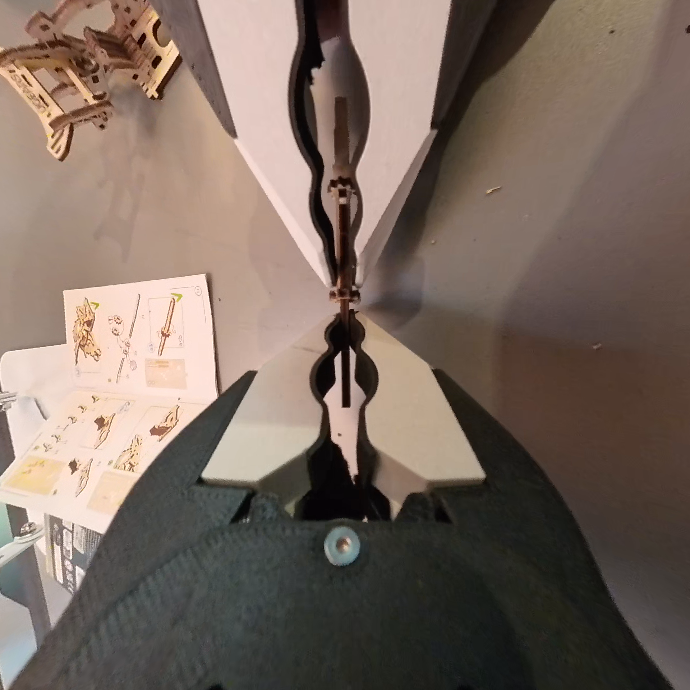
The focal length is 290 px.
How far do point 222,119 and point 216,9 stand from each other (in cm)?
2.2

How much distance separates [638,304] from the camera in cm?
11.7

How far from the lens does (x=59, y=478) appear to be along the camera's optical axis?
0.21 meters

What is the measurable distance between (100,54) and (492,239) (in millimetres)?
236

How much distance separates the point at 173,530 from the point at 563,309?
155mm

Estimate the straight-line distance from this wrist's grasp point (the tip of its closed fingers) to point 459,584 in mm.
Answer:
120

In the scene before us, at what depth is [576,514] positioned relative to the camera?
0.13 meters

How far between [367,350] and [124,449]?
200 millimetres

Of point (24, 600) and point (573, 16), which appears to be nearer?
point (573, 16)

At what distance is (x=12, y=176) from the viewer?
0.27m

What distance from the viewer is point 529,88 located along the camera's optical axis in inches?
4.78

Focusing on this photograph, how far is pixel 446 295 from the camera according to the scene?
5.63 inches

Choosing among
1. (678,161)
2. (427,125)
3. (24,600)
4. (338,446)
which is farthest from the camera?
(24,600)

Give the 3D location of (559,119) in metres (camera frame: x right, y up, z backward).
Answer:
(0.088, 0.093, -0.119)

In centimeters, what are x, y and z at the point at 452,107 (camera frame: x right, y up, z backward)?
(4.9, 10.9, -13.2)

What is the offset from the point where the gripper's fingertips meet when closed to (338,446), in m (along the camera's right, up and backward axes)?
(-0.004, -0.077, -0.023)

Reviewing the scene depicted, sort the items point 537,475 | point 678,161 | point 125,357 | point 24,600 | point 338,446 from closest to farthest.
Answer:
point 537,475 → point 678,161 → point 338,446 → point 125,357 → point 24,600

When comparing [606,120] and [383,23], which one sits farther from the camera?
[606,120]

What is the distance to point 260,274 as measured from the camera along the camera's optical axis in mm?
181

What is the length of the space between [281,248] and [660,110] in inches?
6.76

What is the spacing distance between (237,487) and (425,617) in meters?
0.04

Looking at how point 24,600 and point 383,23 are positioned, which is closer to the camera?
point 383,23

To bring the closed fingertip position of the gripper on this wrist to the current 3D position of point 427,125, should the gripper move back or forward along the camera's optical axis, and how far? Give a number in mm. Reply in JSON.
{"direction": "back", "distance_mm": 67}

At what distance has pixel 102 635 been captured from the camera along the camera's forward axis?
0.04 metres

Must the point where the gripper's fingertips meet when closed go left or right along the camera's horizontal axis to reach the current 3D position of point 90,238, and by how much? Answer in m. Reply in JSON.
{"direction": "left", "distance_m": 0.208}

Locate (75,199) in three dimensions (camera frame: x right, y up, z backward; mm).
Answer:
(-221, 119, -237)

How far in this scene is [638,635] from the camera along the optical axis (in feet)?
0.42
